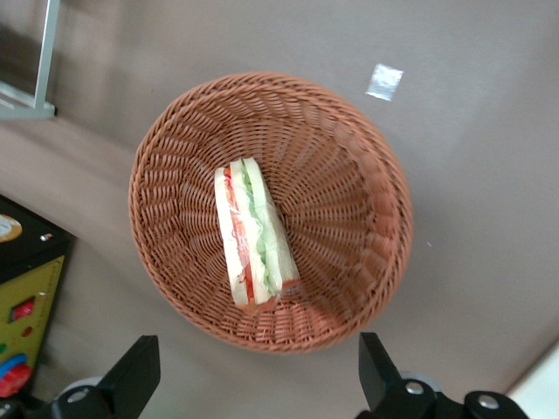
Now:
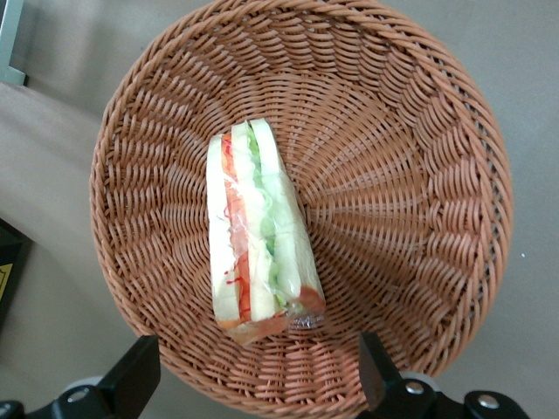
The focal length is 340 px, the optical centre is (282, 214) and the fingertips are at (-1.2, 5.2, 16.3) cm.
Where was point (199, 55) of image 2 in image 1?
[203, 112]
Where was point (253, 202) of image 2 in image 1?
[250, 228]
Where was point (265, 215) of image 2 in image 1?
[259, 237]
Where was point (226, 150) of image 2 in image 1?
[228, 184]
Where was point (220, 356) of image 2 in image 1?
[230, 315]
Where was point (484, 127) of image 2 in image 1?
[395, 176]
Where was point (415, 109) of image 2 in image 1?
[357, 154]
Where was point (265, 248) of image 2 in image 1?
[260, 260]
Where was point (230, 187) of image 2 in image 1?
[234, 215]
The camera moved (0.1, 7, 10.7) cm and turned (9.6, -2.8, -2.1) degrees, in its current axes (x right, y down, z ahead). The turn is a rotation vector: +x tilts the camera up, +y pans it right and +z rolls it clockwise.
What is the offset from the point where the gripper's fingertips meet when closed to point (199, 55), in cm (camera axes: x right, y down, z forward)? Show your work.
Same point in image 1: (203, 112)
Lens distortion: small
Corrected for the turn = (203, 112) rotated by (-9.6, 2.8, 2.1) degrees = (225, 170)
Shift in y = 170 - 55 = 115 px
Pixels from centre = 170 - 214 = -44 px
Depth = (focal length * move down - pixels from centre * move ahead) / shift = (340 * 7 - (-44) * 10.7) / 115 = (2380 - (-470.8)) / 115 = 2850.8 / 115 = 24.8 cm
Right of the camera = (x - centre x) * depth / focal length = (199 - 282) * 24.8 / 340 = -6.1 cm
Down from the camera = (y - centre y) * depth / focal length = (55 - 214) * 24.8 / 340 = -11.6 cm
Offset = (right, down, depth) - fingertips = (-6.1, -11.6, 24.8) - (-1.2, 5.2, 16.3) = (-4.9, -16.8, 8.5) cm
Would the fingertips close on that exact spot? no
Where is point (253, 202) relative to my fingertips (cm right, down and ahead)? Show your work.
Same point in image 1: (250, 228)
Lens distortion: small
Corrected for the turn = (250, 228) rotated by (-9.6, 2.8, 2.1) degrees = (265, 285)
Shift in y = 285 - 202 = 83 px
Pixels from centre = 285 - 214 = 71 px
Depth = (focal length * move down - pixels from centre * move ahead) / shift = (340 * 7 - 71 * 10.7) / 83 = (2380 - 759.7) / 83 = 1620.3 / 83 = 19.5 cm
Right of the camera = (x - centre x) * depth / focal length = (253 - 282) * 19.5 / 340 = -1.7 cm
Down from the camera = (y - centre y) * depth / focal length = (202 - 214) * 19.5 / 340 = -0.7 cm
Offset = (right, down, depth) - fingertips = (-1.7, -0.7, 19.5) - (-1.2, 5.2, 16.3) = (-0.5, -5.9, 3.2) cm
Would the fingertips close on that exact spot? no
